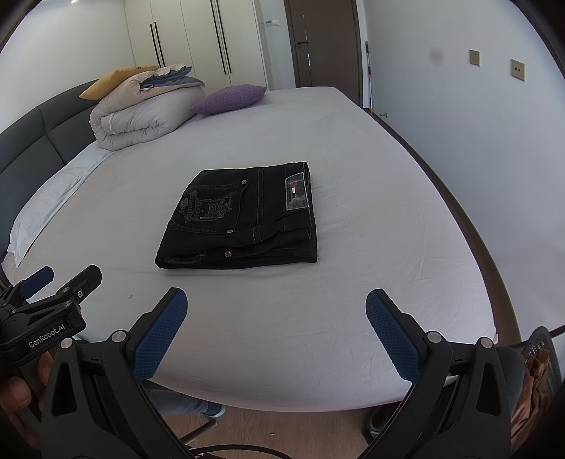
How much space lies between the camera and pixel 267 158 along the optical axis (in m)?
0.513

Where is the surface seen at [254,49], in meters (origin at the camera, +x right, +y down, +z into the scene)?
(-0.261, -1.951, 1.762)

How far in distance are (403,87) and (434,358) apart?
2426mm

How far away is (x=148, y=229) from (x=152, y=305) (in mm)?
192

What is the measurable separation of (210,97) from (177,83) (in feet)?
0.889

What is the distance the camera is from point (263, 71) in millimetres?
1956

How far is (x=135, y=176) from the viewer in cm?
62.4

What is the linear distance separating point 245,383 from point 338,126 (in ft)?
2.203

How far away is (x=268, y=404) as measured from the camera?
0.518 ft

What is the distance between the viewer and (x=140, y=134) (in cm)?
93.3

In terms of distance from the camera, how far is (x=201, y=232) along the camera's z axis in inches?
11.59

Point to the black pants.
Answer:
[240, 215]

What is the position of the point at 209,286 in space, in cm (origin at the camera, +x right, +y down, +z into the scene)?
(-8.6, 7.0, 25.7)

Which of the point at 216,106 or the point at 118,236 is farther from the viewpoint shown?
the point at 216,106

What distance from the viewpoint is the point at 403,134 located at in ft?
6.331

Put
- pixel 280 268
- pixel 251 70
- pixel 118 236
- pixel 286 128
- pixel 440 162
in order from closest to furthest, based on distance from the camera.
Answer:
pixel 280 268, pixel 118 236, pixel 286 128, pixel 440 162, pixel 251 70

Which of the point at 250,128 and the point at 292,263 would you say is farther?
the point at 250,128

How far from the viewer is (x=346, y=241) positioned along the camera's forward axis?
0.908 feet
